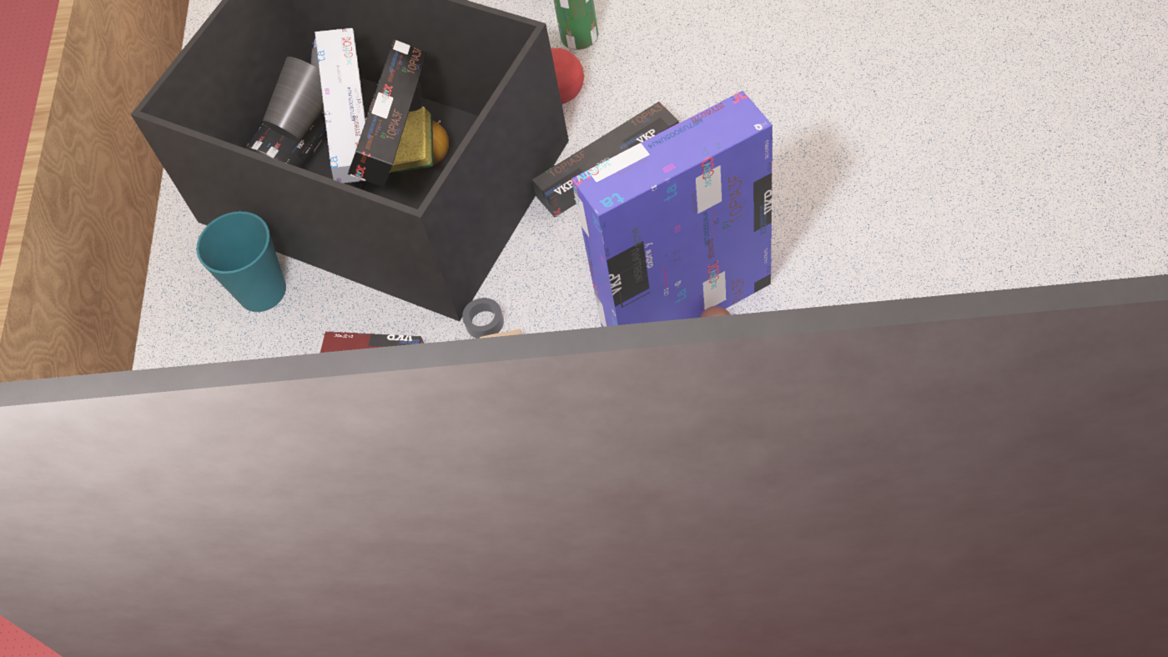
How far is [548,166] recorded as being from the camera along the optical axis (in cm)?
172.5

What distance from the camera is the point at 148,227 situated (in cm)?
196.0

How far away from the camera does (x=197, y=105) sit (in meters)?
1.666

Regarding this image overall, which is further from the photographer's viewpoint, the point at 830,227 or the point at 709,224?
the point at 830,227

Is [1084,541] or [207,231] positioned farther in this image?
[207,231]

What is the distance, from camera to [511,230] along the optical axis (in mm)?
1687

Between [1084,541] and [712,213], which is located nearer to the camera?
[1084,541]

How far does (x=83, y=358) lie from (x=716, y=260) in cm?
82.3

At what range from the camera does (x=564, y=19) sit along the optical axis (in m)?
1.788

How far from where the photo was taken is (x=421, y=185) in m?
1.746

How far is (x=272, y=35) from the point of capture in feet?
5.766

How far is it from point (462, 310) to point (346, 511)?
1.742 feet

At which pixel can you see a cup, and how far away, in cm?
(294,99), 167.2 cm

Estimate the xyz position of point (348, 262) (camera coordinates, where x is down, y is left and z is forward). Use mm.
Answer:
(-81, 289, 1640)

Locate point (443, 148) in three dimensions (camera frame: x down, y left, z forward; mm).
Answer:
(-232, 182, 1728)

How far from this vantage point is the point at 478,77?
171.9 cm

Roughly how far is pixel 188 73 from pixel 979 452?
1.054 metres

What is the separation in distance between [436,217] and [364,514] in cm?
44.4
